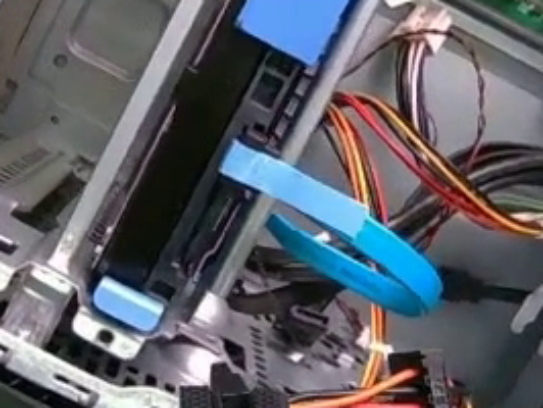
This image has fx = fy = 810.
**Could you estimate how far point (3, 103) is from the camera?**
32.8 cm

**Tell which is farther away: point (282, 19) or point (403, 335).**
point (403, 335)

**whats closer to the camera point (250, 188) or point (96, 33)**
point (250, 188)

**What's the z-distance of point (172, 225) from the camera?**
19.5 cm

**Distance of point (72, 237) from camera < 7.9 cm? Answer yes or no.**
no

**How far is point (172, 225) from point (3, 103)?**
16.7 cm

